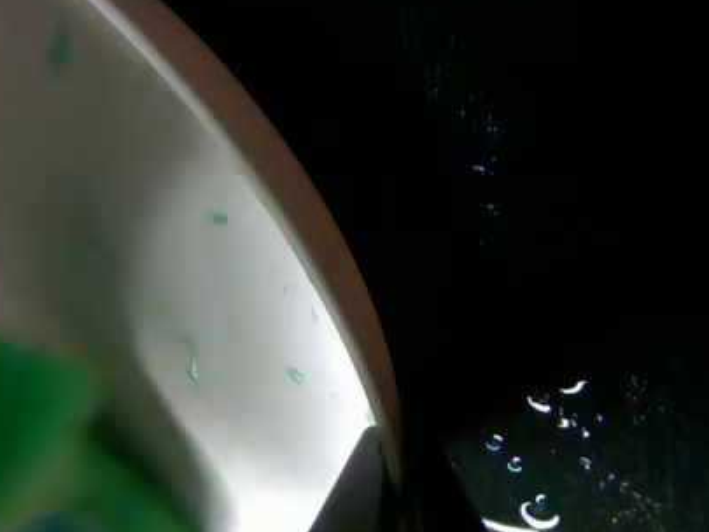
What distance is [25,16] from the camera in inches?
3.75

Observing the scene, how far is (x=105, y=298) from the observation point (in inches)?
4.57

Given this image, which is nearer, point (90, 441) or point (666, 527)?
point (666, 527)

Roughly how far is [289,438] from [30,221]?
0.218ft

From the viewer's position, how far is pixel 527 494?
0.098 m

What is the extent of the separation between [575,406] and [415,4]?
0.205ft

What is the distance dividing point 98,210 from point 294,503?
0.070 m

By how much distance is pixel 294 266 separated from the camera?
0.309 ft

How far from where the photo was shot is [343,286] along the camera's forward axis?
90 mm

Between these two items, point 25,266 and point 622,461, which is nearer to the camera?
point 622,461

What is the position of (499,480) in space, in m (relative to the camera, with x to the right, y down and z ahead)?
(0.026, 0.038, 0.099)

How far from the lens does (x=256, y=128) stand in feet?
0.284

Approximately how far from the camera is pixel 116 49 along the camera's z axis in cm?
9.1

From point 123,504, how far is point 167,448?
0.018 meters

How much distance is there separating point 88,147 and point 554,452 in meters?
0.095

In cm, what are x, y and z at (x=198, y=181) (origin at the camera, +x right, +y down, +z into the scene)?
(-2.5, -1.4, 9.5)

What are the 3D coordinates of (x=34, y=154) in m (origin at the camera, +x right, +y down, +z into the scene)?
(-0.059, -0.020, 0.108)

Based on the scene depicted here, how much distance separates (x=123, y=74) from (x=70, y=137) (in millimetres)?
18

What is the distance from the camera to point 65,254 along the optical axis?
0.376ft

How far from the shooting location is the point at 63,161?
0.345ft
